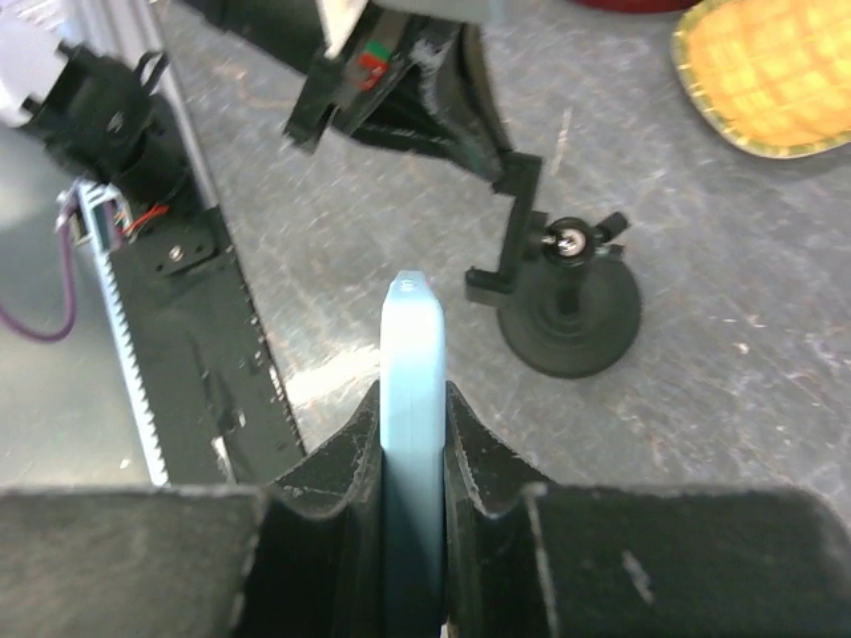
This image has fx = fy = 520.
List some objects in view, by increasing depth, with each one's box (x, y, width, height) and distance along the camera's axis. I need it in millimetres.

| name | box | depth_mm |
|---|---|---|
| black round stand | [497, 219, 145, 160] | 409 |
| yellow cloth | [673, 0, 178, 158] | 451 |

